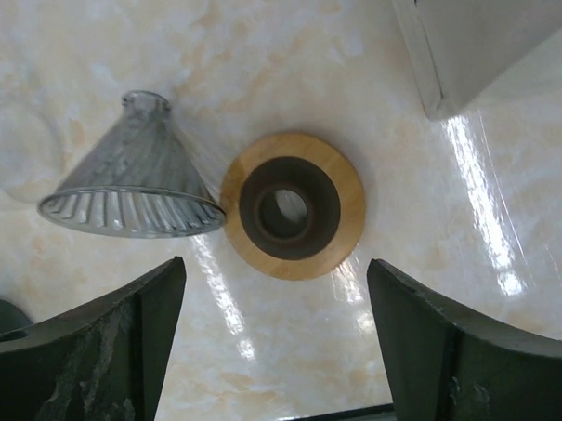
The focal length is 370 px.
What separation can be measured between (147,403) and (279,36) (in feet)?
0.712

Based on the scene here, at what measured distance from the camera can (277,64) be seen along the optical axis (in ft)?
0.786

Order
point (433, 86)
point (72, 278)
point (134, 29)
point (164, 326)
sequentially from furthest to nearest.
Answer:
point (72, 278) > point (134, 29) > point (433, 86) > point (164, 326)

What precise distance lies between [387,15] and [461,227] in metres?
0.137

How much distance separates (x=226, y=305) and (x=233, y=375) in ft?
0.205

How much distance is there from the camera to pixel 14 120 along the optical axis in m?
0.306

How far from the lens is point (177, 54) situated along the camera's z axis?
0.842 feet

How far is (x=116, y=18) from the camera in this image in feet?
0.866

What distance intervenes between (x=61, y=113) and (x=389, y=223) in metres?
0.268

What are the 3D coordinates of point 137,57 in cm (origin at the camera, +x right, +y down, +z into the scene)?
(-10.4, -11.1, 26.5)

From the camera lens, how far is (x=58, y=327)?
0.078 m

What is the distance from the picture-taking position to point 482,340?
6.9cm

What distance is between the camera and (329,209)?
0.761 ft

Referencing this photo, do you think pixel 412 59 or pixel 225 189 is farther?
pixel 225 189

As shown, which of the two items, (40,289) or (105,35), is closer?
(105,35)

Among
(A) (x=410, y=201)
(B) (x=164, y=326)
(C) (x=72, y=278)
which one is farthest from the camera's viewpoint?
(C) (x=72, y=278)

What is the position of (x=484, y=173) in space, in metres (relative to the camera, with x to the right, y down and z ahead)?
(0.124, -0.023, 0.218)

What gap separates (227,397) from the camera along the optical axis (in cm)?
30.2

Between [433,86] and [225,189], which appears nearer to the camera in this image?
[433,86]

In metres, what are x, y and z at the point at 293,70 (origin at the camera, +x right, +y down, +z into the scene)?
(0.008, -0.091, 0.238)

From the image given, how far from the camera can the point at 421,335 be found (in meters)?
0.092

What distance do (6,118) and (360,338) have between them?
1.115ft

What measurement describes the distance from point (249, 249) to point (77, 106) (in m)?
0.179
